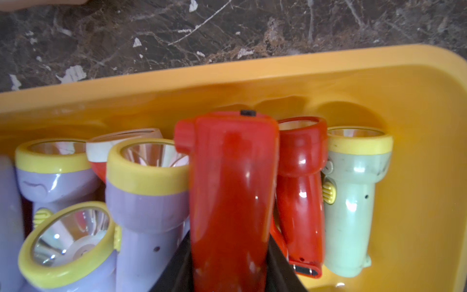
> In the wrist camera image, what side-to-side and up-down translation aligns the tool tip with the yellow tray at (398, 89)? Measure in centimeters.
Shift 10 cm to the right and 7 cm up.
> If we only count the gripper's forward direction, how far is the yellow tray from the fingertips? Measure in centimeters.
3 cm more.
> What lateral offset separates the red flashlight at (304, 136) from the gripper's fingertips? Measure in centimeters.
5 cm to the right, approximately.
> Tell me whether the jaws would still fall short of the red flashlight at (304, 136) once pushed 5.9 cm along their axis.
No
